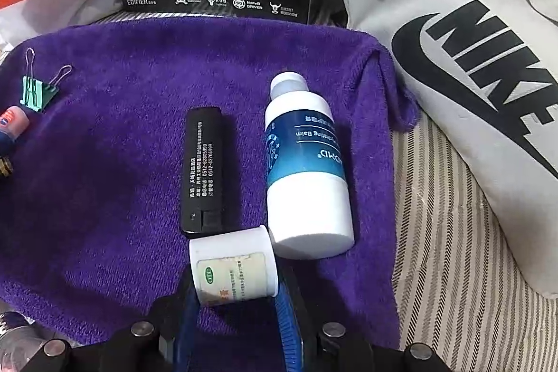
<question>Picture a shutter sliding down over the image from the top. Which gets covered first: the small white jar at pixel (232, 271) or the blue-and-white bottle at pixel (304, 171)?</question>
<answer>The blue-and-white bottle.</answer>
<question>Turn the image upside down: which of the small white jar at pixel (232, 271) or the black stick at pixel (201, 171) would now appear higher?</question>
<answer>The small white jar.</answer>
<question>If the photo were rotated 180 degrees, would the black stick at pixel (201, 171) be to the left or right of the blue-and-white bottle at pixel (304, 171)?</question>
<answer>Right.</answer>
